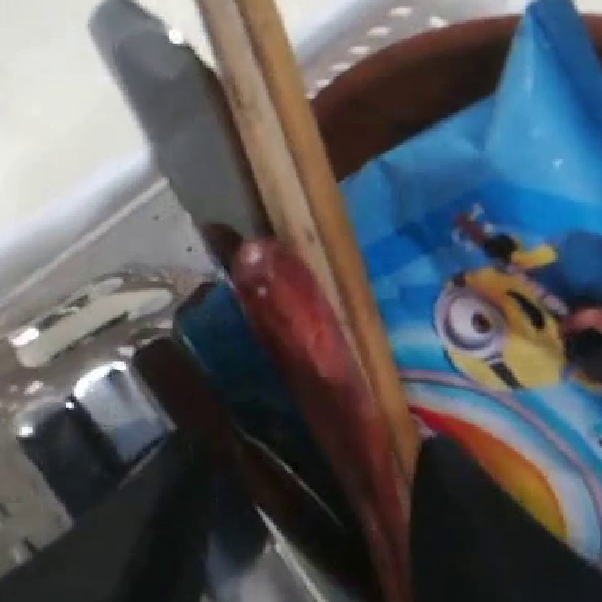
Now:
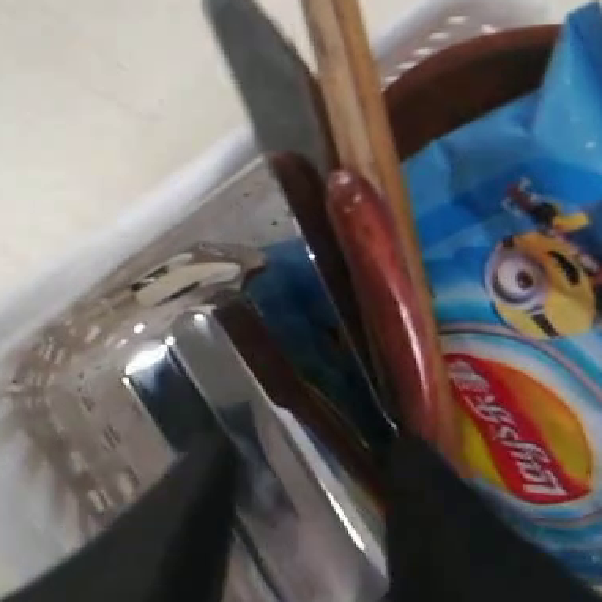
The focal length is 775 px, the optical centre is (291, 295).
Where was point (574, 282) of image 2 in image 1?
[539, 328]
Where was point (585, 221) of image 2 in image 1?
[551, 256]
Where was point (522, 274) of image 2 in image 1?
[478, 317]
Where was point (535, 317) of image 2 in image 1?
[494, 366]
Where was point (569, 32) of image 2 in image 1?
[530, 25]
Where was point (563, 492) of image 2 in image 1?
hidden
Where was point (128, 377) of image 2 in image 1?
moved
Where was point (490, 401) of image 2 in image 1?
hidden
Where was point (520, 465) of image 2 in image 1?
hidden
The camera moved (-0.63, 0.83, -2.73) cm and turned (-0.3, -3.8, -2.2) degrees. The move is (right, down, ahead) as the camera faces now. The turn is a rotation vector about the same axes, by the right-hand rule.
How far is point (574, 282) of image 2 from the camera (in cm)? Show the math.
In image 1: (539, 328)
Lens distortion: small
Corrected for the turn = (539, 328) rotated by (0.3, 3.8, 2.2) degrees = (595, 335)
Parallax in y = 335 - 282 = 53 px
Pixels from centre = 335 - 295 = 40 px
Depth = (focal length * move down - pixels from centre * move ahead) / parallax = (775 * 0.83 - 40 * (-2.73)) / 53 = (643.25 - (-109.2)) / 53 = 752.45 / 53 = 14.2 cm
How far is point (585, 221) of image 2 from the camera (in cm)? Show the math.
In image 1: (551, 256)
Lens distortion: small
Corrected for the turn = (551, 256) rotated by (0.3, 3.8, 2.2) degrees = (611, 262)
Parallax in y = 262 - 221 = 41 px
Pixels from centre = 262 - 295 = -33 px
Depth = (focal length * move down - pixels from centre * move ahead) / parallax = (775 * 0.83 - (-33) * (-2.73)) / 41 = (643.25 - 90.09) / 41 = 553.16 / 41 = 13.5 cm
